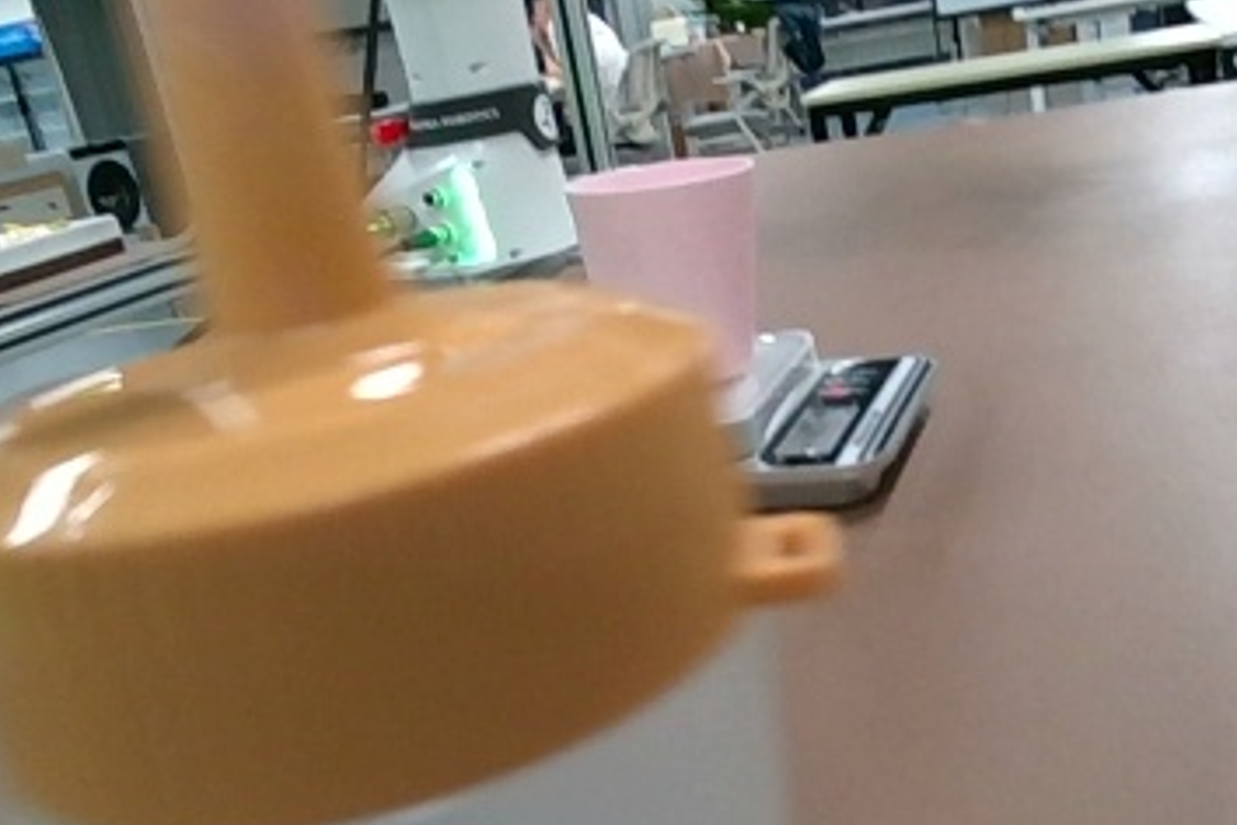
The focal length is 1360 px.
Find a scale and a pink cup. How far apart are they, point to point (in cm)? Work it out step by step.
Scale: at (819, 424), depth: about 52.8 cm
Pink cup: at (665, 232), depth: about 50.7 cm
Difference in the image plane: about 9.2 cm
Depth difference = 52.8 - 50.7 = 2.1 cm
Distance = sqrt(difference in the image plane^2 + depth difference^2) = sqrt(9.2^2 + 2.1^2) = 9.4 cm
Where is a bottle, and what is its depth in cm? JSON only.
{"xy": [361, 634], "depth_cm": 7.2}
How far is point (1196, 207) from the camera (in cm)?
92.8
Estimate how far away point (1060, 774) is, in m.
0.312
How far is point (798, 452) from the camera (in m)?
0.500
